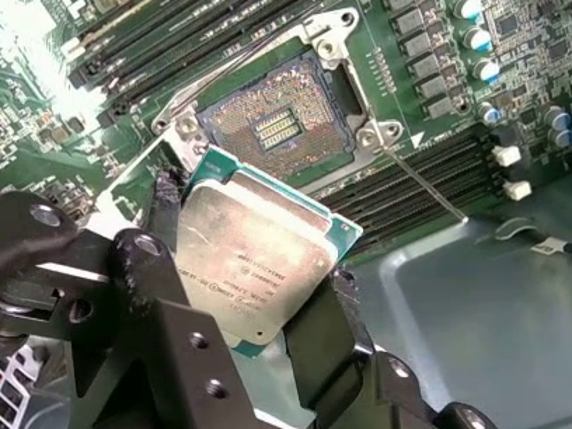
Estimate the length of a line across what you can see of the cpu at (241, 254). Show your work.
Real size ≈ 4.1 cm
Edge pixels: (178, 219), (310, 294)
Apparent size = √((310 - 178)² + (294 - 219)²) = 152 px
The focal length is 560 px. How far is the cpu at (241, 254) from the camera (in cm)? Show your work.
Distance = focal length · real size / apparent size = 560 · 4.1 / 152 = 15.1 cm
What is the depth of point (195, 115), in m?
0.256
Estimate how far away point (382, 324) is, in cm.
26.6
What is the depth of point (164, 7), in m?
0.232
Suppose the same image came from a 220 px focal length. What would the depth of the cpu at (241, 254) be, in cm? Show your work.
Distance = focal length · real size / apparent size = 220 · 4.1 / 152 = 5.9 cm
